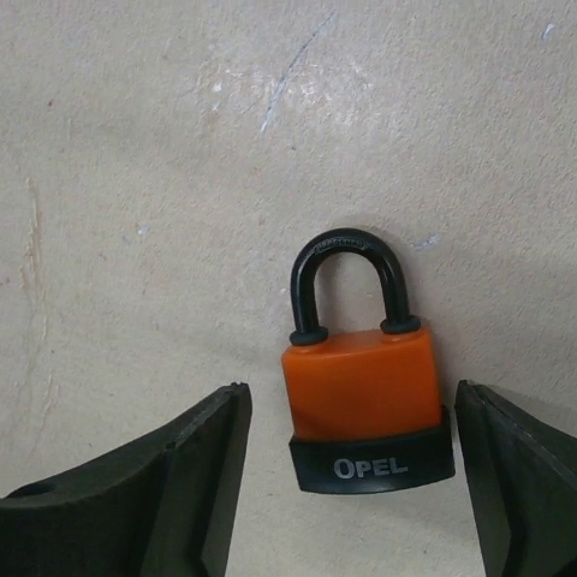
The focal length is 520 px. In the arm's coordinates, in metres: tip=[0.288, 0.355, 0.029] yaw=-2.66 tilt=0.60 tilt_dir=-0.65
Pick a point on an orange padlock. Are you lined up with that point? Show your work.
Orange padlock: pixel (372, 423)
Going straight down, the gripper lands at: (355, 388)
Gap right in the picture ≈ 0.007 m
Gap up in the picture ≈ -0.007 m
Picture right, in the arm's axes = (cos(yaw), sin(yaw)) = (cos(-2.66), sin(-2.66)) = (-0.886, -0.463)
Picture up, in the arm's axes = (-sin(yaw), cos(yaw)) = (0.463, -0.886)
Move = gap right × picture right + gap up × picture up = 0.007 × (-0.886, -0.463) + (-0.007) × (0.463, -0.886) = (-0.009, 0.003) m
New position = tip + move = (0.288, 0.355) + (-0.009, 0.003) = (0.279, 0.358) m
Distance to move = √((-0.009)² + 0.003²) = 0.009 m
Lined up (within 0.02 m)? 0.009 < 0.02, so yes
